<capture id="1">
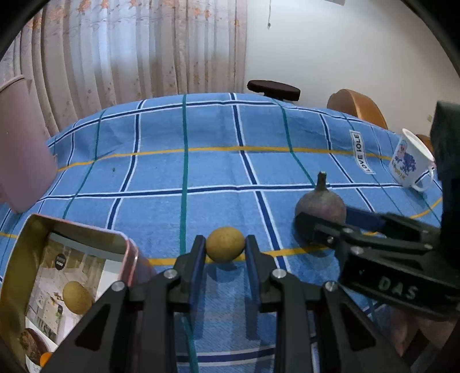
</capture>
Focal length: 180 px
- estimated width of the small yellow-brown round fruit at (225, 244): 25 mm
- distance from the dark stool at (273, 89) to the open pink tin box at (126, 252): 1922 mm
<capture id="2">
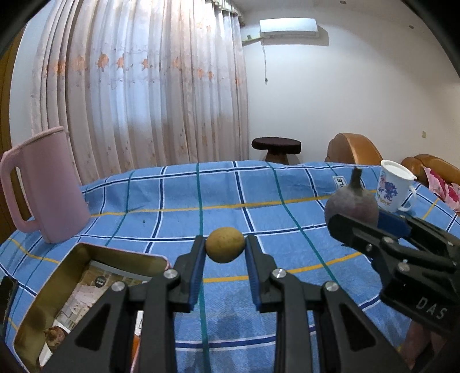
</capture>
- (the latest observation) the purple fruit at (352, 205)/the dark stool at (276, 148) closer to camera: The purple fruit
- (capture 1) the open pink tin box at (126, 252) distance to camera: 85 mm
